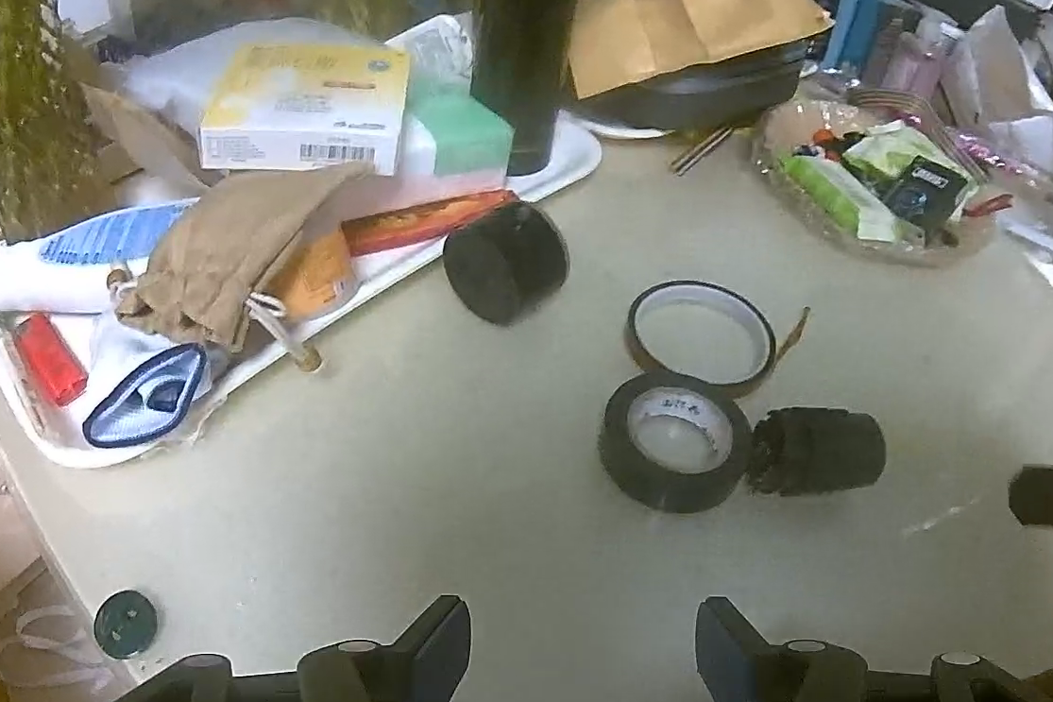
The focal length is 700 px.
breadth of the black tape roll @ <655, 485>: 7.1 centimeters.
